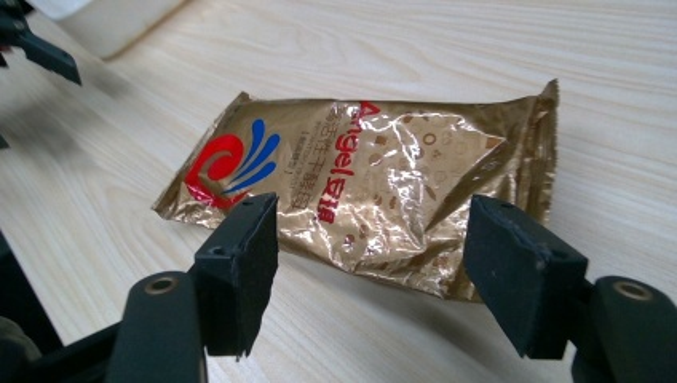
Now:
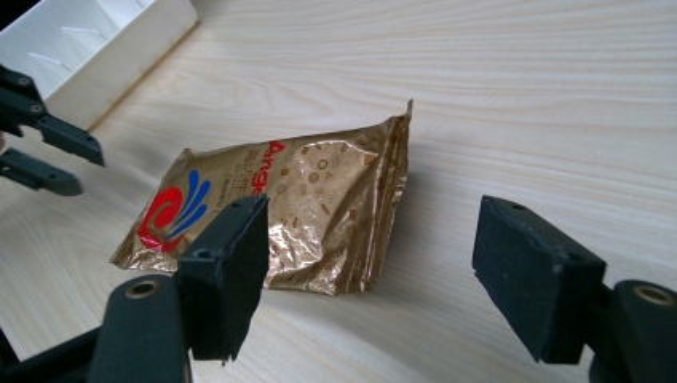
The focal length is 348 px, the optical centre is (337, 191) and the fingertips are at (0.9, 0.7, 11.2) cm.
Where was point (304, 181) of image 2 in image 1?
[404, 155]
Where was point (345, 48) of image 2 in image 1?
[437, 7]
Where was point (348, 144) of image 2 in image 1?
[465, 120]
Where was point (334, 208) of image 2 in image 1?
[442, 194]
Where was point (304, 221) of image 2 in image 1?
[403, 202]
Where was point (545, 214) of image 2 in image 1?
out of view
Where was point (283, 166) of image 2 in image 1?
[378, 133]
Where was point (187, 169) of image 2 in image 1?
[250, 117]
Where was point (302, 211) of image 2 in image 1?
[402, 190]
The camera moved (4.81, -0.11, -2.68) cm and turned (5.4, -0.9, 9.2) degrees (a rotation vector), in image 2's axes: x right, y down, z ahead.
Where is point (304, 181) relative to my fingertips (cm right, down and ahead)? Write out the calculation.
Match in image 1: (404, 155)
Lens distortion: small
Without the rotation = (404, 155) rotated by (-5.4, 0.9, -9.2) degrees = (405, 177)
Parallax in x = 405 - 304 = 101 px
Pixels from centre = 405 - 337 = 68 px
Depth = (focal length × move right - pixels from centre × move ahead) / parallax = (348 × 4.81 - 68 × (-2.68)) / 101 = (1673.88 - (-182.24)) / 101 = 1856.12 / 101 = 18.4 cm
Right of the camera = (x - centre x) × depth / focal length = (304 - 337) × 18.4 / 348 = -1.7 cm
Down from the camera = (y - centre y) × depth / focal length = (181 - 191) × 18.4 / 348 = -0.5 cm
From the fingertips = (right, down, depth) - fingertips = (-1.7, -0.5, 18.4) - (0.9, 0.7, 11.2) = (-2.6, -1.2, 7.2) cm
Between the fingers? no
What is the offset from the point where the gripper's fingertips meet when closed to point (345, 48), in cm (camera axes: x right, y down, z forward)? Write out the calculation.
Match in image 1: (437, 7)
Lens distortion: small
Without the rotation = (437, 7) rotated by (-5.4, 0.9, -9.2) degrees = (411, 33)
Parallax in x = 411 - 345 = 66 px
Pixels from centre = 411 - 337 = 74 px
Depth = (focal length × move right - pixels from centre × move ahead) / parallax = (348 × 4.81 - 74 × (-2.68)) / 66 = (1673.88 - (-198.32)) / 66 = 1872.2 / 66 = 28.4 cm
Right of the camera = (x - centre x) × depth / focal length = (345 - 337) × 28.4 / 348 = 0.7 cm
Down from the camera = (y - centre y) × depth / focal length = (48 - 191) × 28.4 / 348 = -11.7 cm
From the fingertips = (right, down, depth) - fingertips = (0.7, -11.7, 28.4) - (0.9, 0.7, 11.2) = (-0.2, -12.4, 17.2) cm
Between the fingers? no
